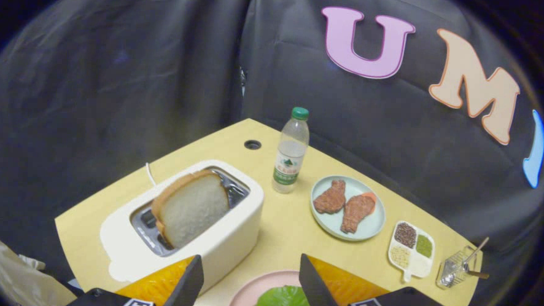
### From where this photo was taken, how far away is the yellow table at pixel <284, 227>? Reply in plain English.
The yellow table at pixel <284, 227> sits 39.2 cm from the camera.

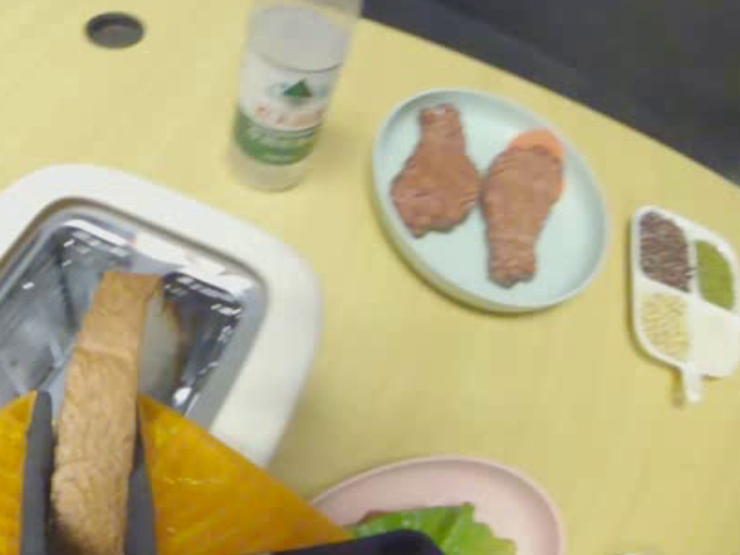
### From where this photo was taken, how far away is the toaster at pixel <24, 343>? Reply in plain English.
The toaster at pixel <24, 343> sits 15.7 cm from the camera.

